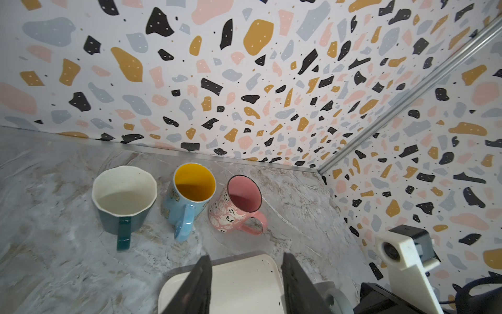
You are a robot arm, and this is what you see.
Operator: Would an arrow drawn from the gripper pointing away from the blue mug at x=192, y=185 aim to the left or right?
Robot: right
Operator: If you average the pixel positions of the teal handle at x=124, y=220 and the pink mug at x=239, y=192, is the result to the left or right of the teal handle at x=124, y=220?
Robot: right
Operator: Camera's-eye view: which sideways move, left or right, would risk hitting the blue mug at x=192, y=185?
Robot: left
